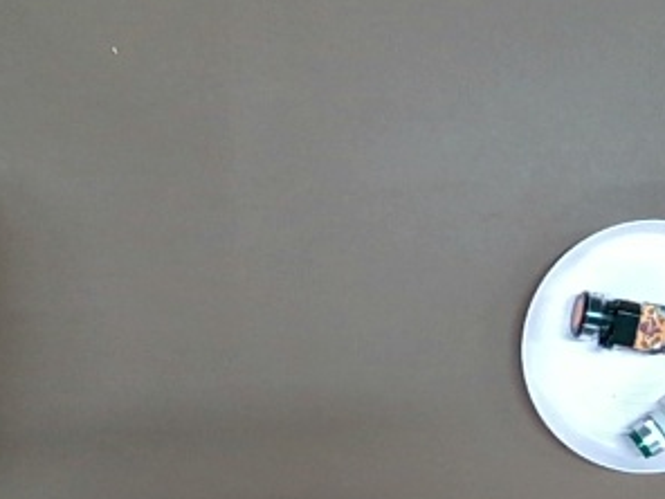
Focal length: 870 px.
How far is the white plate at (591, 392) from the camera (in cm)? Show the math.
Actual size ~ 18.2 cm
Edges: (649, 221), (649, 470)
Apparent size = 470 - 221 = 249 px
Depth = focal length * actual size / apparent size = 870 * 18.2 / 249 = 63.6 cm
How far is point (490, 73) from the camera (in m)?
0.626
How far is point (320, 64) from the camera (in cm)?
62.8
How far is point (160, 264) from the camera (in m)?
0.650
